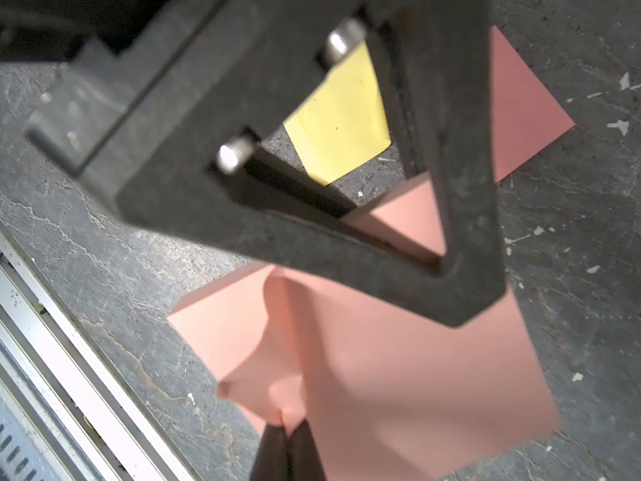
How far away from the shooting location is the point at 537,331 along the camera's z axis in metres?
0.243

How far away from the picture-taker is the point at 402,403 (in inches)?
4.14

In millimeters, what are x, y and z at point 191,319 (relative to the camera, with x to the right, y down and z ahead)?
(-33, 19, 92)

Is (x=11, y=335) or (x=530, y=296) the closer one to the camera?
(x=530, y=296)

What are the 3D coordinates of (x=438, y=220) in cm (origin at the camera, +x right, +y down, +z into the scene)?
(2.5, -0.4, 8.0)

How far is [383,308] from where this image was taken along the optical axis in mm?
95

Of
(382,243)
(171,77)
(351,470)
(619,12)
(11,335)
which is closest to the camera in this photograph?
(171,77)

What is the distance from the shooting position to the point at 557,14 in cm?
23.1

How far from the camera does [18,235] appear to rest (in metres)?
0.283

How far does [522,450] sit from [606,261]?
122mm

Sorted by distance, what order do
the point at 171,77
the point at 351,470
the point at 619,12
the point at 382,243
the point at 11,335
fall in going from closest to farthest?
the point at 171,77, the point at 382,243, the point at 351,470, the point at 619,12, the point at 11,335

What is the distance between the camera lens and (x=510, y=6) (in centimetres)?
23.4

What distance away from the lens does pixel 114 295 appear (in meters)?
0.275

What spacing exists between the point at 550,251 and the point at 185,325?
231 millimetres

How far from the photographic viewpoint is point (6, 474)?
0.288m

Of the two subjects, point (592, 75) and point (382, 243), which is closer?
point (382, 243)

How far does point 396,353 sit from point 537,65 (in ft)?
0.720

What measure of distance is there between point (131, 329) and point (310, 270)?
0.253 meters

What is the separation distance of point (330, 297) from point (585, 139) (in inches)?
8.80

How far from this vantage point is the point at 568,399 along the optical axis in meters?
0.243

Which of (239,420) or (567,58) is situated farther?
(239,420)

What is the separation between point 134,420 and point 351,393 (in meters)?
0.249

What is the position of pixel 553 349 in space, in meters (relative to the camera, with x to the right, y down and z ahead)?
(0.144, 0.063, 0.242)
